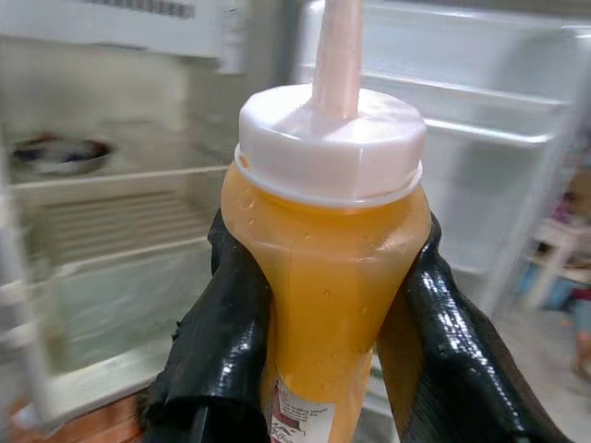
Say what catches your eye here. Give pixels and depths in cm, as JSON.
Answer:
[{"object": "orange squeeze bottle", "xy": [328, 278], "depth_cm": 6.4}]

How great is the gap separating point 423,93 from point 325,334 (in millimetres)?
467

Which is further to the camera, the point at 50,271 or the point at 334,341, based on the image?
the point at 50,271

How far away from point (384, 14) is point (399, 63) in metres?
0.065

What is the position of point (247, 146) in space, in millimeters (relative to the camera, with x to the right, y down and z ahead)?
(-8, -12, 63)

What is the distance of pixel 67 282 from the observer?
643 millimetres

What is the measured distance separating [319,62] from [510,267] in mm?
557

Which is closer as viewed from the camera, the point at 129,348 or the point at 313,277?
the point at 313,277

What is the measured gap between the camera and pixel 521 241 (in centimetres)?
52.0

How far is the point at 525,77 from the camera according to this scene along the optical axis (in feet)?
1.507

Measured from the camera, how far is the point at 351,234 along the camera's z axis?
6.2 centimetres

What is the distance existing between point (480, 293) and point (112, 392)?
68.3cm

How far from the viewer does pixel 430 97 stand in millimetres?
472

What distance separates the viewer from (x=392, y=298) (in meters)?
0.069

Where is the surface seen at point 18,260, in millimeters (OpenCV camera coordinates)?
(-375, 60, 510)

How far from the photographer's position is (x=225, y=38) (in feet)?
1.992

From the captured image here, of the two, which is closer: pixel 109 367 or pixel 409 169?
pixel 409 169

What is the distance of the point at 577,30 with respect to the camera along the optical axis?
43.0 centimetres
